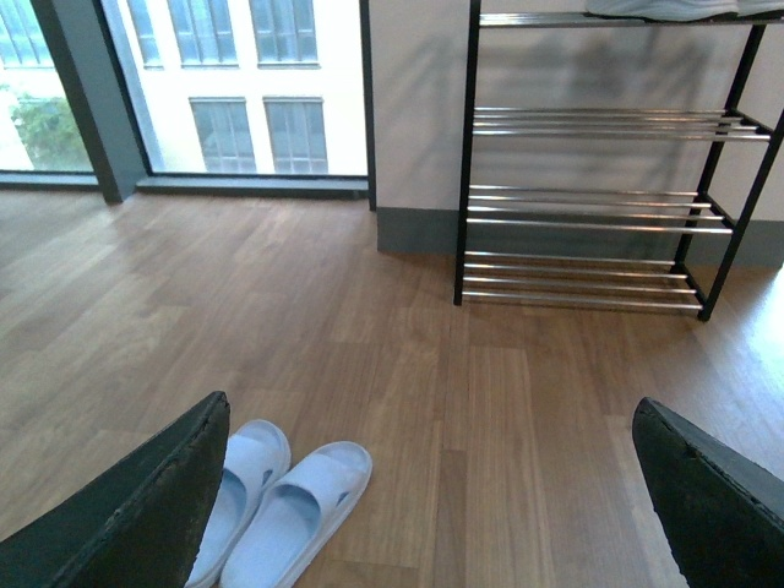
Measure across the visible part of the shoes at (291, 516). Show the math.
True size ≈ 10.5 cm
Opposite edges: (264, 495), (325, 543)
Apparent size = √((325 − 264)² + (543 − 495)²) = 78 px
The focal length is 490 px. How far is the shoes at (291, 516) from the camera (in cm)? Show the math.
Distance from the camera = focal length × true size / apparent size = 490 × 10.5 / 78 = 66.0 cm
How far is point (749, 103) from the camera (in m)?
0.879
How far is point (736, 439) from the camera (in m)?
0.718
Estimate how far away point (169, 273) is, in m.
1.215
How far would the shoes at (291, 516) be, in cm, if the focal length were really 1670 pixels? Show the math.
Distance from the camera = focal length × true size / apparent size = 1670 × 10.5 / 78 = 224.8 cm
